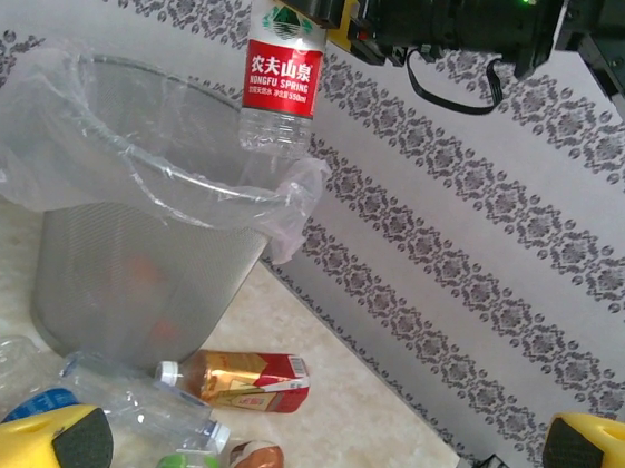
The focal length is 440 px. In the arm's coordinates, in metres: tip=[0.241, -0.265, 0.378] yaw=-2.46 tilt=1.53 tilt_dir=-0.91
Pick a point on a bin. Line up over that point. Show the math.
Bin: pixel (119, 280)
Where the gripper would land: below the picture
Offset right in the picture ≈ -0.106 m
Offset up in the picture ≈ 0.290 m
Picture right, in the arm's axes = (cos(yaw), sin(yaw)) = (cos(-2.46), sin(-2.46)) = (-0.777, -0.630)
Picture up, in the arm's axes = (-sin(yaw), cos(yaw)) = (0.630, -0.777)
Move = offset right · picture right + offset up · picture up = -0.106 · (-0.777, -0.630) + 0.290 · (0.630, -0.777) = (0.265, -0.159) m
Goal = tip + move = (0.241, -0.265) + (0.265, -0.159) = (0.506, -0.424) m
Distance to move = √(0.265² + (-0.159)²) = 0.309 m
Lined up before moving (within 0.02 m)? 0.309 ≥ 0.02, so no
